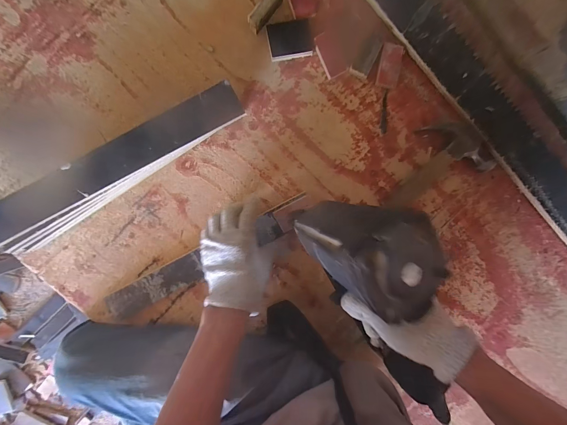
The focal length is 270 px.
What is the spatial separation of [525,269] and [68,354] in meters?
0.805

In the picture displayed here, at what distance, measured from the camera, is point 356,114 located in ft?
1.474

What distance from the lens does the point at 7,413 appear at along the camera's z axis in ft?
3.878

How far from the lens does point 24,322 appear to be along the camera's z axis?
115.2cm

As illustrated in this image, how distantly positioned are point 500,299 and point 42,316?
1545 mm

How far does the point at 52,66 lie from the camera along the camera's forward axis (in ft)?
1.338

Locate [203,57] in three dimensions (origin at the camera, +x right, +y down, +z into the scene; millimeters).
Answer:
(-123, -236, 416)

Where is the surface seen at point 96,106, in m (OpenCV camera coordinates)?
(-0.287, -0.163, 0.418)

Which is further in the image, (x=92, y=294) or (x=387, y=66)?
(x=92, y=294)

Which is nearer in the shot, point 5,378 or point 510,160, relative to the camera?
point 510,160

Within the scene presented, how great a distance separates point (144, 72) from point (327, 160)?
0.314 meters

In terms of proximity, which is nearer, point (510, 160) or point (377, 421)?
point (377, 421)

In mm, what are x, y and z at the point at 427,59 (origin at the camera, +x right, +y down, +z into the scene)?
(227, -240, 430)

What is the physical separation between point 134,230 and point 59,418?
1.403 meters

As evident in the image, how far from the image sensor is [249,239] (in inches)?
14.38

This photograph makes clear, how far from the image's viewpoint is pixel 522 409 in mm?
245

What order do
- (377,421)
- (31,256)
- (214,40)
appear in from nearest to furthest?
(377,421), (214,40), (31,256)

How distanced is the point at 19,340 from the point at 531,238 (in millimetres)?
1755

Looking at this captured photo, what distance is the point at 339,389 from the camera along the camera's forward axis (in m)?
0.343

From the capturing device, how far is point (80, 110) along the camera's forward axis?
0.419m

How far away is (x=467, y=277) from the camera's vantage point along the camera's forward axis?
0.513 metres

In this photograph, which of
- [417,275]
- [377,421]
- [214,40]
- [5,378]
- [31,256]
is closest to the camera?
[417,275]

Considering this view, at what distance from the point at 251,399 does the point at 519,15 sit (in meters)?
0.694
